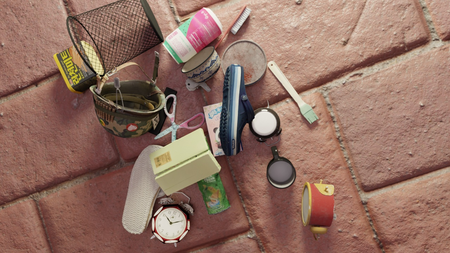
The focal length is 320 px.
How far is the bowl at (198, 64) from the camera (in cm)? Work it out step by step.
Edges: (187, 78), (217, 54)
Physical size ≈ 11.0 cm
Apparent size = sqrt((217 - 187)^2 + (78 - 54)^2) = 38 px
Depth = focal length * physical size / apparent size = 320 * 11.0 / 38 = 92.6 cm
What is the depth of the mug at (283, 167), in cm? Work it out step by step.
Edges: (276, 146), (276, 187)
Physical size ≈ 11.6 cm
Apparent size = 187 - 146 = 41 px
Depth = focal length * physical size / apparent size = 320 * 11.6 / 41 = 90.5 cm
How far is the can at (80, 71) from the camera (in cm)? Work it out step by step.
Edges: (70, 47), (89, 87)
Physical size ≈ 13.7 cm
Apparent size = sqrt((89 - 70)^2 + (87 - 47)^2) = 44 px
Depth = focal length * physical size / apparent size = 320 * 13.7 / 44 = 99.6 cm
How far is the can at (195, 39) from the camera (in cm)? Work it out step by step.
Edges: (169, 54), (217, 17)
Physical size ≈ 17.3 cm
Apparent size = sqrt((217 - 169)^2 + (54 - 17)^2) = 61 px
Depth = focal length * physical size / apparent size = 320 * 17.3 / 61 = 90.8 cm
